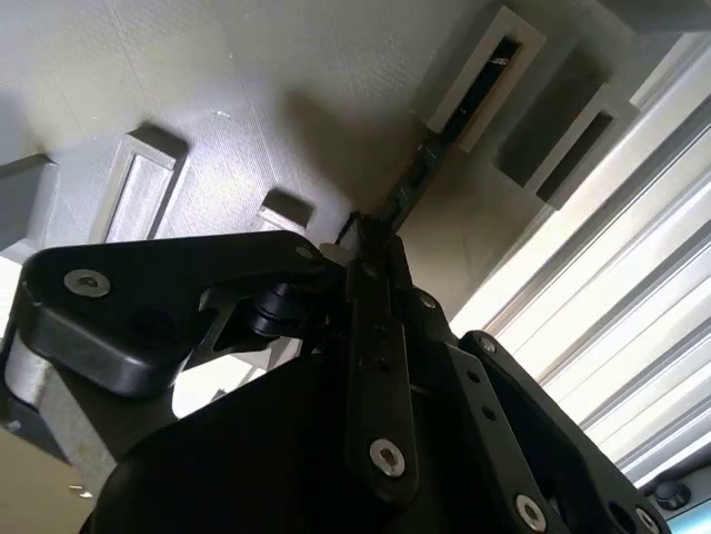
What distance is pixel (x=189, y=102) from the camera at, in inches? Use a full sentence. The range from the camera to pixel (x=189, y=102) is 5.5 inches.
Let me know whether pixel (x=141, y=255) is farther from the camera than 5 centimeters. yes
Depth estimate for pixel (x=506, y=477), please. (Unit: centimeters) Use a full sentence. Looking through the camera, pixel (x=506, y=477) is about 6.7 centimeters away.
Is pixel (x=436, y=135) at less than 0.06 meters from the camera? no
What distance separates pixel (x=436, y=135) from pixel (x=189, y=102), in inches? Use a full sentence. In the real scene, pixel (x=436, y=135) and pixel (x=189, y=102) are separated by 3.2 inches, point to point.
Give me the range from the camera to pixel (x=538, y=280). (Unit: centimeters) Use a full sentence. Pixel (x=538, y=280) has a depth from the camera of 18.2 centimeters.
